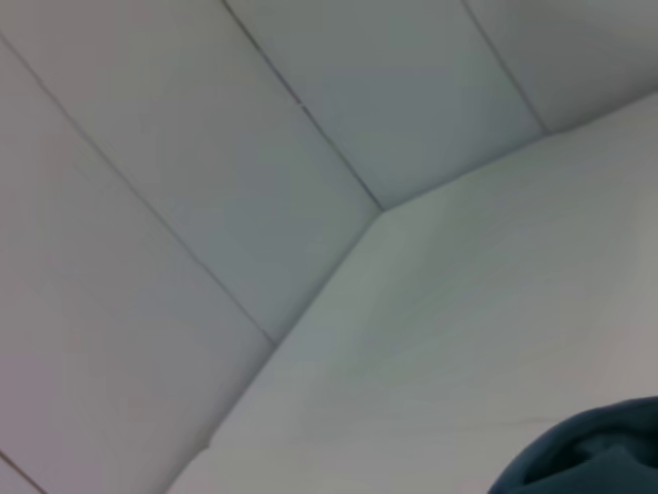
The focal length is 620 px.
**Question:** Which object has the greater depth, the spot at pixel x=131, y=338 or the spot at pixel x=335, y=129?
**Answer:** the spot at pixel x=335, y=129

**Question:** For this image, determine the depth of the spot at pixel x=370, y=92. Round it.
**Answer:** 1.12 metres

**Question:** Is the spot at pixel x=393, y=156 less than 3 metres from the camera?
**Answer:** yes

